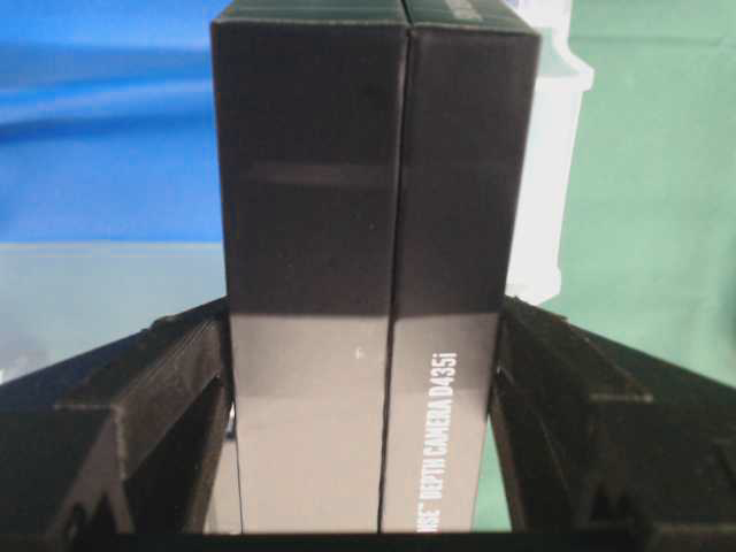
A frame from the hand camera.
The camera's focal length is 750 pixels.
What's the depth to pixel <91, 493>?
The depth is 8.3 centimetres.
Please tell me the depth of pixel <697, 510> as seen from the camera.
7.8 centimetres, roughly.
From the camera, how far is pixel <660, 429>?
8.2 centimetres.
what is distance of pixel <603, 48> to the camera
The camera is 39.8 centimetres from pixel <603, 48>.
